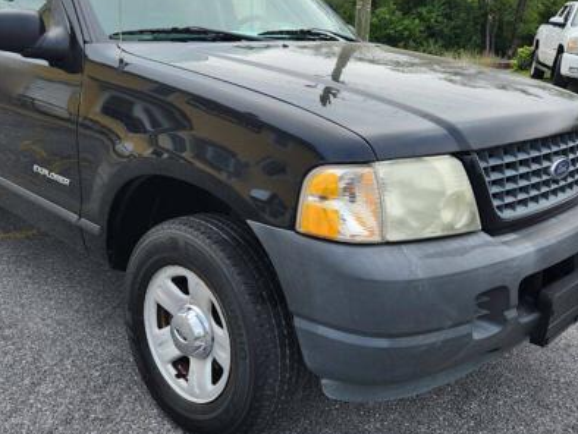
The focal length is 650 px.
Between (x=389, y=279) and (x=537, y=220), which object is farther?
(x=537, y=220)

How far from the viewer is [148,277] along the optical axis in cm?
222

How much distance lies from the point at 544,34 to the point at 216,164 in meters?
12.8

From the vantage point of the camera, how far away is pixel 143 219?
253cm

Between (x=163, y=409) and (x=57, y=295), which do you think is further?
(x=57, y=295)

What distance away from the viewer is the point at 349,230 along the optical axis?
5.72 feet

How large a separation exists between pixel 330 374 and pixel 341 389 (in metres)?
0.08

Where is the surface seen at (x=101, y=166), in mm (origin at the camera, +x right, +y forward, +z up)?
(-683, 2346, 185)

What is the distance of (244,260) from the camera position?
193 cm

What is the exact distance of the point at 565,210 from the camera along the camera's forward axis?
229cm

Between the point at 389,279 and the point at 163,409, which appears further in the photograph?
the point at 163,409

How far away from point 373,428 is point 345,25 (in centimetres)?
213

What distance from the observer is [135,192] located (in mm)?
2367

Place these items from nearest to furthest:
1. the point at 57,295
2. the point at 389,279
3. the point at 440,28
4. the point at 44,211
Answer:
1. the point at 389,279
2. the point at 44,211
3. the point at 57,295
4. the point at 440,28

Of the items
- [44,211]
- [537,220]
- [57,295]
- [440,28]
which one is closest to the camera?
[537,220]

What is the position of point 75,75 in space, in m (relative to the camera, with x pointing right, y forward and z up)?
(-0.81, 2.42, 0.54)

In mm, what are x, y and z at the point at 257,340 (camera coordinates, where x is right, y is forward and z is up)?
(-92, 1898, -358)

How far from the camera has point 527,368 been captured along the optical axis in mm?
2808

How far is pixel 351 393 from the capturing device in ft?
6.19

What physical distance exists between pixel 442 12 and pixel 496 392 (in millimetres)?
33768

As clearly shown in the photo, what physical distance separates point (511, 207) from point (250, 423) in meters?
1.03

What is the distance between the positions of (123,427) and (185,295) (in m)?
0.53

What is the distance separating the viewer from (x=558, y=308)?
2.08m
